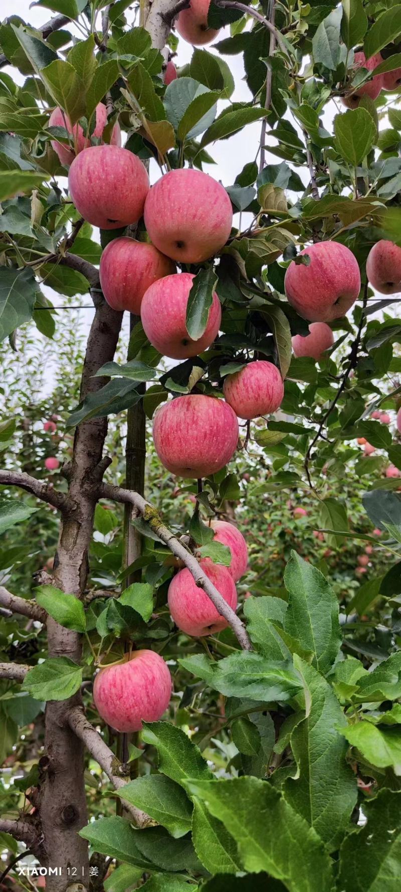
How much jaw opening does the apple seen at (x=188, y=215) require in m?
I'd estimate 0.080 m.
Which is closest to the camera between the green leaf seen at (x=322, y=763) and the thick branch seen at (x=181, y=555)?
The green leaf is in front.
What length does the green leaf seen at (x=322, y=763) have in m?
I'd put the green leaf seen at (x=322, y=763) at 0.099 m.
Quick check: how far is the green leaf seen at (x=322, y=763) from the apple seen at (x=188, y=215) in m?
roughly 0.477 m
